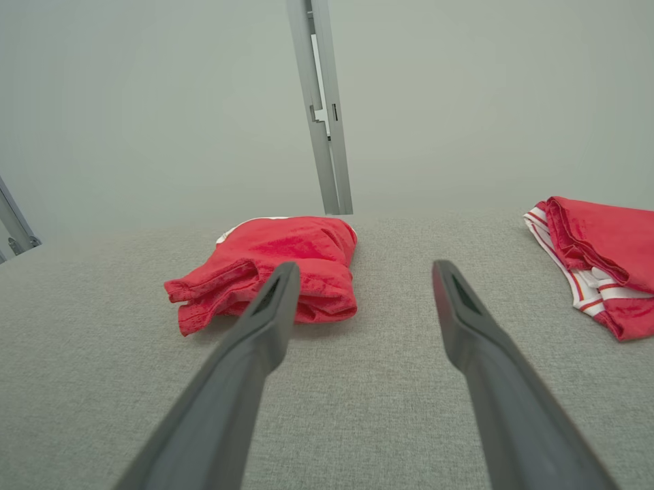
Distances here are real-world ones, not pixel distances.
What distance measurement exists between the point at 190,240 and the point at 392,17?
1.817ft

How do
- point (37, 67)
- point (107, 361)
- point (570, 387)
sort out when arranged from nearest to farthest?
point (570, 387) → point (107, 361) → point (37, 67)

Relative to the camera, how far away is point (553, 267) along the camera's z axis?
1.045 ft

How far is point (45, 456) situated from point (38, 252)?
47.4 centimetres

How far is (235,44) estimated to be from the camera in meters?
0.731

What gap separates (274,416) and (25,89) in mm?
1133

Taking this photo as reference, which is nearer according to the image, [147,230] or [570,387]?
[570,387]

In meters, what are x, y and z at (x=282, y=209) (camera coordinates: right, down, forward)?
(-0.116, -0.093, 0.907)

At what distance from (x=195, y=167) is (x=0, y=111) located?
587 millimetres

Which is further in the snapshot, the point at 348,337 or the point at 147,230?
the point at 147,230

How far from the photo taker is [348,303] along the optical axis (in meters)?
0.264

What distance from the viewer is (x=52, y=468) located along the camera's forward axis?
0.236 m

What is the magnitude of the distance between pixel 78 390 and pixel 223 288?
14.4 centimetres

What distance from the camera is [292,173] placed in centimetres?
85.0

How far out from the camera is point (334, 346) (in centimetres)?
27.5

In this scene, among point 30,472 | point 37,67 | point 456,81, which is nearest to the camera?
point 30,472

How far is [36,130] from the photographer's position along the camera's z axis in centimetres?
95.6

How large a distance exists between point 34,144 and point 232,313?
106.3 centimetres

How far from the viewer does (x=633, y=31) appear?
0.547 m

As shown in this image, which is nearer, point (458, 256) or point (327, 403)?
point (327, 403)

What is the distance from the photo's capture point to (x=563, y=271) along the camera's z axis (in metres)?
0.307

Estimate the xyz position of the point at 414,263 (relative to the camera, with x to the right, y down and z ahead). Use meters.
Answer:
(0.096, 0.020, 0.360)

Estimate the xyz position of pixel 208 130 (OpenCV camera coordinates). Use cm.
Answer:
(-28.6, -28.0, 84.3)
